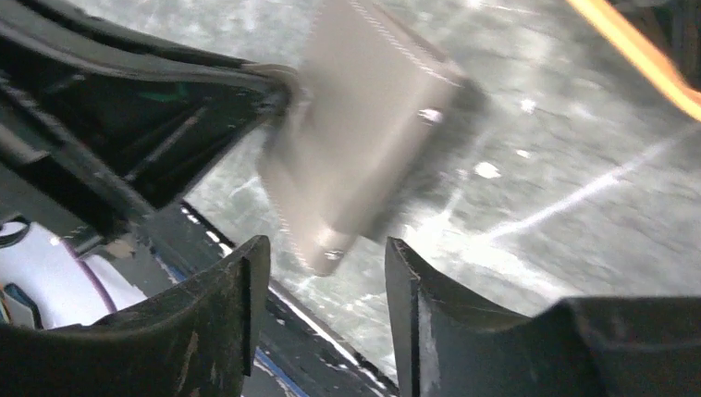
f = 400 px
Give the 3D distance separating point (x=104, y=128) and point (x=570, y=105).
The 3D distance between point (x=104, y=128) and point (x=570, y=105) comes to 166 mm.
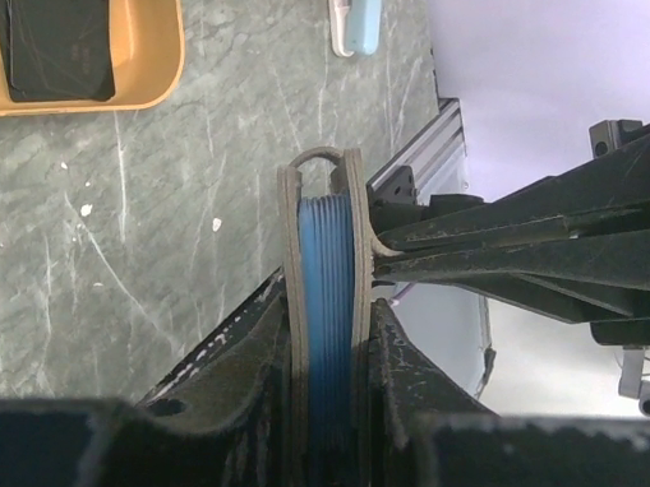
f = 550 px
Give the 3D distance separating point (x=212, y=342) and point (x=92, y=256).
The 3D distance between point (x=212, y=342) and point (x=92, y=256) comes to 127 mm.
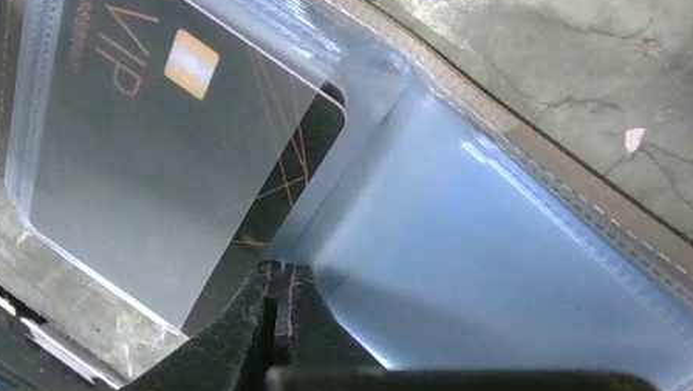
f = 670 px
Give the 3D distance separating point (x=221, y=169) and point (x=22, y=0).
The 3D distance between point (x=221, y=169) and point (x=22, y=0) comes to 60 mm.
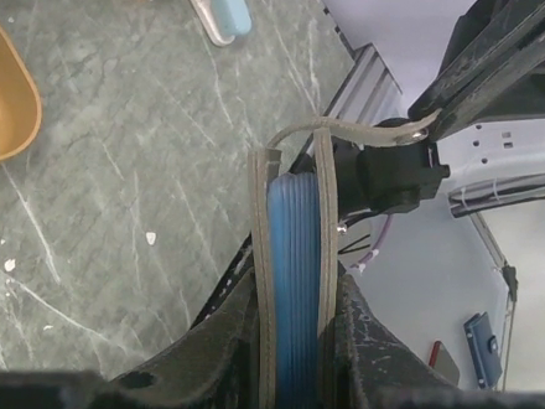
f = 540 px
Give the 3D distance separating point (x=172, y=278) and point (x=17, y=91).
The 3D distance between point (x=172, y=278) and point (x=17, y=91) comes to 176 mm.
